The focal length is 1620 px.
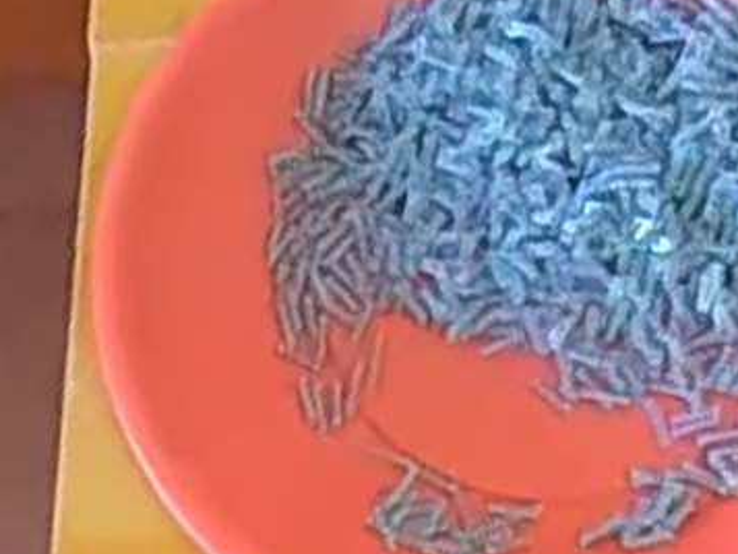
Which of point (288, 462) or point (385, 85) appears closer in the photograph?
point (288, 462)

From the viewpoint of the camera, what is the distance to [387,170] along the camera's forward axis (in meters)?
0.386

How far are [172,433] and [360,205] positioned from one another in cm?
7.4

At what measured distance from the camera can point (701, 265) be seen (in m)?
0.364

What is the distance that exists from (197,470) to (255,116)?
91 millimetres

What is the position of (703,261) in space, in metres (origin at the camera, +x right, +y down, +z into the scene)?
(0.076, -0.004, 0.364)

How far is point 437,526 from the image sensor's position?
13.69 inches

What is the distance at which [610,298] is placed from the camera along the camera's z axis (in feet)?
1.195

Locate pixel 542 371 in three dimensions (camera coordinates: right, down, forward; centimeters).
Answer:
(3.9, 2.1, 36.3)

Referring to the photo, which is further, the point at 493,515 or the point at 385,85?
the point at 385,85

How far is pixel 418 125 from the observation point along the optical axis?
387mm

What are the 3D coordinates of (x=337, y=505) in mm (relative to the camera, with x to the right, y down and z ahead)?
(-7, 49, 349)

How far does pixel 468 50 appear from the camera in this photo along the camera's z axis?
1.278ft

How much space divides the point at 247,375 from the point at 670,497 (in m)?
0.098

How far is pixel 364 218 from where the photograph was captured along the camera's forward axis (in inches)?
15.09

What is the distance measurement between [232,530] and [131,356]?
0.045 m

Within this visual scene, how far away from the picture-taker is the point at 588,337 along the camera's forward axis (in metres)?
0.363

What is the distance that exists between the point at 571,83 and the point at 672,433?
3.41 inches

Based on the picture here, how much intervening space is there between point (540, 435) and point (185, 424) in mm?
78

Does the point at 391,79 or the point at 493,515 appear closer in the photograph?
the point at 493,515

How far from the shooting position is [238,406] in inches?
14.15
